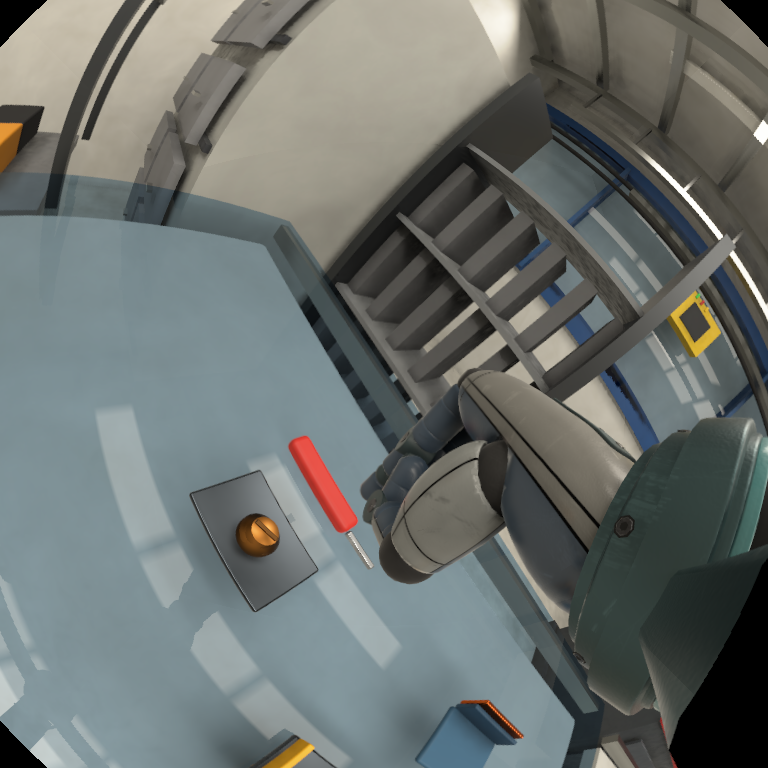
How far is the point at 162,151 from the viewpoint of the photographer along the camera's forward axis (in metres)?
0.669

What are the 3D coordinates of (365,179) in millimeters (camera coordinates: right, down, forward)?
(-65, -724, 923)

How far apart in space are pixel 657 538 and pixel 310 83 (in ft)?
3.122

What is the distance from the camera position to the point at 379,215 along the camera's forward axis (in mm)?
1074

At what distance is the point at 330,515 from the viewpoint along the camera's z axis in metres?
0.334

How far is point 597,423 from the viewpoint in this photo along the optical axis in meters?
2.848

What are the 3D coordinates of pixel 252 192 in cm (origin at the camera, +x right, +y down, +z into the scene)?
(-39.1, -56.9, 73.4)

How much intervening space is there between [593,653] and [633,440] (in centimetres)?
381.6

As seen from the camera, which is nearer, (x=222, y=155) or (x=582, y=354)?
(x=222, y=155)

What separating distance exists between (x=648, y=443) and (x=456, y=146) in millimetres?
3432

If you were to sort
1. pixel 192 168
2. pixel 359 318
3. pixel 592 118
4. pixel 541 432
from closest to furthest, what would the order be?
pixel 541 432
pixel 192 168
pixel 359 318
pixel 592 118

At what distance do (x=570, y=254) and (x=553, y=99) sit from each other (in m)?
4.145

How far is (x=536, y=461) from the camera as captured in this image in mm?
64

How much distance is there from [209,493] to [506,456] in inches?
11.19

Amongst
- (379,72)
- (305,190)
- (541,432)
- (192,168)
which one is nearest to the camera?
(541,432)

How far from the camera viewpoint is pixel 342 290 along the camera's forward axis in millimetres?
1258

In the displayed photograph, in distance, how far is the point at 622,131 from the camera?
211.6 cm

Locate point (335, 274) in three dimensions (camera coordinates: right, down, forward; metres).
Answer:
(-0.203, -0.457, 1.219)

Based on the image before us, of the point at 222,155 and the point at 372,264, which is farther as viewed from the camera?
the point at 372,264

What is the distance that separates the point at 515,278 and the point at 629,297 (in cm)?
39.0

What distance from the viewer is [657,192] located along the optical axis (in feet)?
6.510

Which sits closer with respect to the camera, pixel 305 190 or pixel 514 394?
pixel 514 394

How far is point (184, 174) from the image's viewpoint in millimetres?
646
